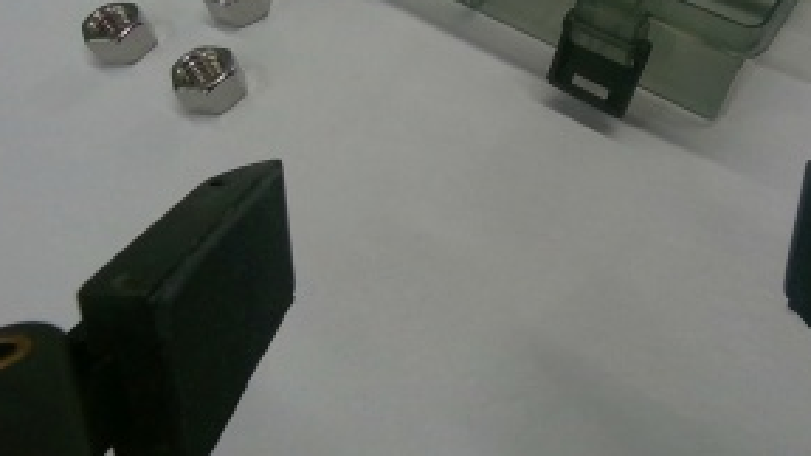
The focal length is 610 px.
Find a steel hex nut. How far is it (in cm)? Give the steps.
Location: (119, 35)
Edges: (102, 9), (133, 59)
Size in pixels = √((133 − 102)² + (59 − 9)²) = 59 px
Real size ≈ 2.2 cm
Distance from the camera = focal length × real size / size in pixels = 610 × 2.2 / 59 = 22.7 cm
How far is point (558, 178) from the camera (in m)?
0.19
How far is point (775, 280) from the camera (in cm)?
16.7
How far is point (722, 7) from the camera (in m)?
0.23
